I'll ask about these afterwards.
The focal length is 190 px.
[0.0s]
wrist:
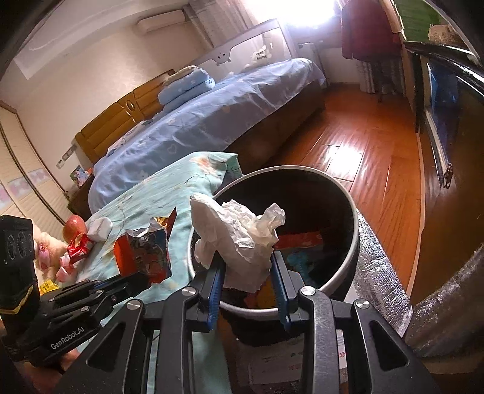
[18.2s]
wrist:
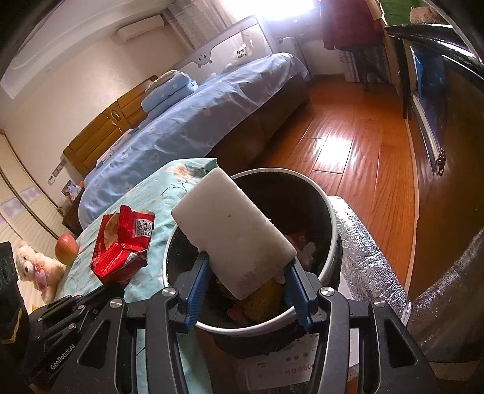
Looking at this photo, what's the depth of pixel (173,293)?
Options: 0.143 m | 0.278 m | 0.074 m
0.074 m
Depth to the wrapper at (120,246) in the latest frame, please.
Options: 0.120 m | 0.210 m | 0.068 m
0.120 m
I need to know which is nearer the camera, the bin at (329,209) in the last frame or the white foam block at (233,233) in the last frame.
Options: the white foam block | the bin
the white foam block
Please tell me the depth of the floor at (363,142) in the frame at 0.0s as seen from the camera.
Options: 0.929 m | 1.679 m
0.929 m
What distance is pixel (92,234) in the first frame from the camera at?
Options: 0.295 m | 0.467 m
0.295 m
